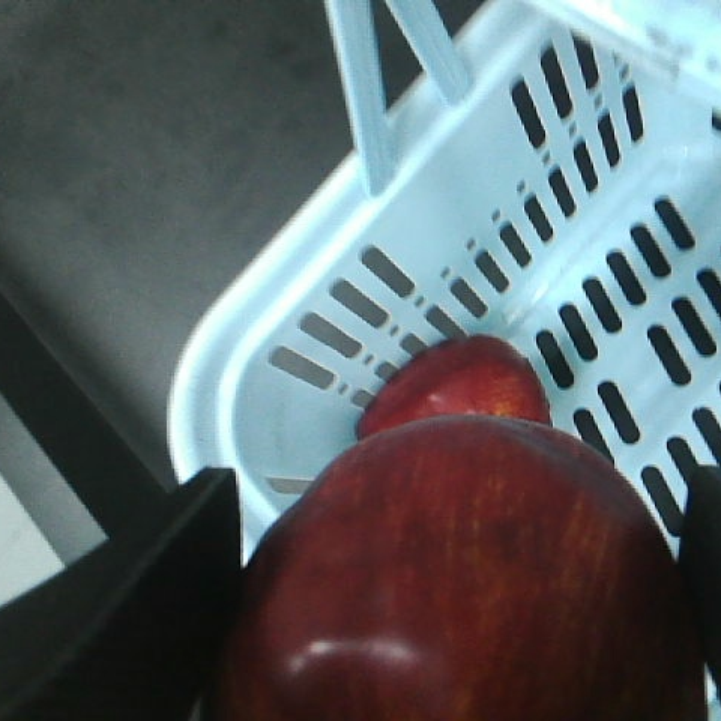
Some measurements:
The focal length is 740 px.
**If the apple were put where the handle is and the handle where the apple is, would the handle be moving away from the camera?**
No.

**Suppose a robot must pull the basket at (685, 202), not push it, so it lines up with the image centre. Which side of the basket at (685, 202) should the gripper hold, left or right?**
Left.

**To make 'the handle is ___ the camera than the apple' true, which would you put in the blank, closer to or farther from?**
Farther from.

